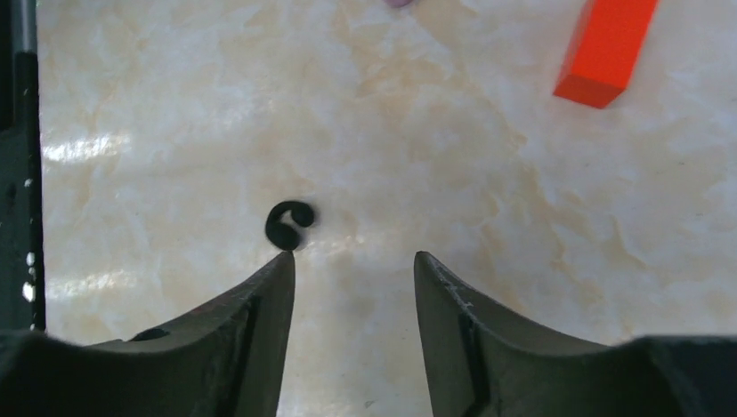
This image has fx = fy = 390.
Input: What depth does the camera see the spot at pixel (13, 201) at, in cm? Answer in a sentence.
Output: From the viewpoint of this photo, the spot at pixel (13, 201) is 22.2 centimeters away.
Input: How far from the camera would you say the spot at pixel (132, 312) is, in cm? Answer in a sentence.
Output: Relative to the camera, the spot at pixel (132, 312) sits at a depth of 20.7 centimeters.
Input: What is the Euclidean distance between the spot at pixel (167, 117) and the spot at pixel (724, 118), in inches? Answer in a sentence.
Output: In the real scene, the spot at pixel (167, 117) and the spot at pixel (724, 118) are separated by 11.2 inches, point to point.
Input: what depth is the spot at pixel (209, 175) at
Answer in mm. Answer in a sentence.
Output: Along the camera's viewing axis, the spot at pixel (209, 175) is 210 millimeters out.
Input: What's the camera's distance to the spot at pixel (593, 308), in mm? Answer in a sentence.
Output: The spot at pixel (593, 308) has a depth from the camera of 178 millimeters.
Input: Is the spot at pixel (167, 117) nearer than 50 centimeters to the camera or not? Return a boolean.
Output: true
